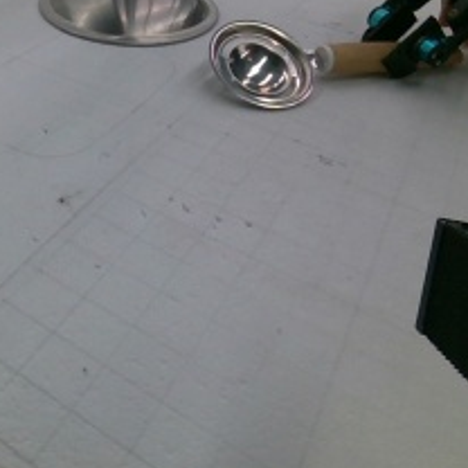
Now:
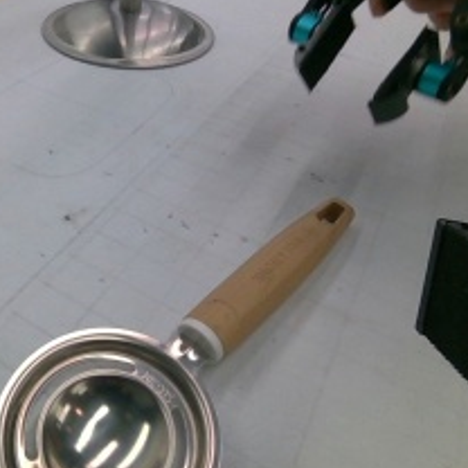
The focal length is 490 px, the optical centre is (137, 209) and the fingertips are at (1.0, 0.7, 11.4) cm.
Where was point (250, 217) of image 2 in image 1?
[255, 200]
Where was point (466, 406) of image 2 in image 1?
out of view
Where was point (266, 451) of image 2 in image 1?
[271, 450]
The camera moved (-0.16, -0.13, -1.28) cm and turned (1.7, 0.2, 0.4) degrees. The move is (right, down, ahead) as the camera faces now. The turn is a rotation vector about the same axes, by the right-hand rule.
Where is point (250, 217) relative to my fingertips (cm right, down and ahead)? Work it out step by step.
In image 1: (255, 200)
Lens distortion: small
Without the rotation = (255, 200) rotated by (-1.7, -0.2, -0.4) degrees = (253, 214)
Shift in x = 253 - 250 = 3 px, too small to triangulate
Depth: about 25.6 cm
Right of the camera = (x - centre x) * depth / focal length = (250 - 137) * 25.6 / 490 = 5.9 cm
Down from the camera = (y - centre y) * depth / focal length = (217 - 209) * 25.6 / 490 = 0.4 cm
From the fingertips = (right, down, depth) - fingertips = (5.9, 0.4, 25.6) - (1.0, 0.7, 11.4) = (4.9, -0.3, 14.2) cm
If I closed now, would that point be between the fingertips? no
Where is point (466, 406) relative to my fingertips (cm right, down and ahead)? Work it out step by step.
In image 1: out of view, so can't triangulate
Depth: about 18.4 cm
Right of the camera: about 12.5 cm
Down from the camera: about 7.5 cm
From the fingertips = (right, down, depth) - fingertips = (12.5, 7.5, 18.4) - (1.0, 0.7, 11.4) = (11.5, 6.8, 7.0) cm
If I closed now, would that point be between the fingertips? no
